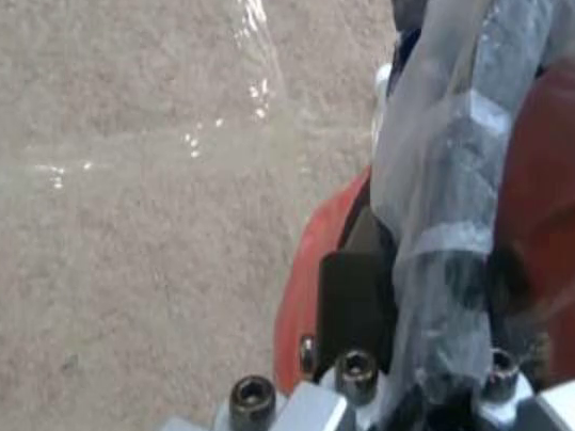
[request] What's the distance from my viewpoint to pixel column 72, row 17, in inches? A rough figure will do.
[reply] 21 inches.
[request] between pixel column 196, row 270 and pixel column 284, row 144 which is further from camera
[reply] Pixel column 284, row 144.
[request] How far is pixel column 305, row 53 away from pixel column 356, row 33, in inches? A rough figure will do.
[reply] 3 inches.
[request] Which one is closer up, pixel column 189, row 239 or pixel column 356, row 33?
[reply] Pixel column 189, row 239.
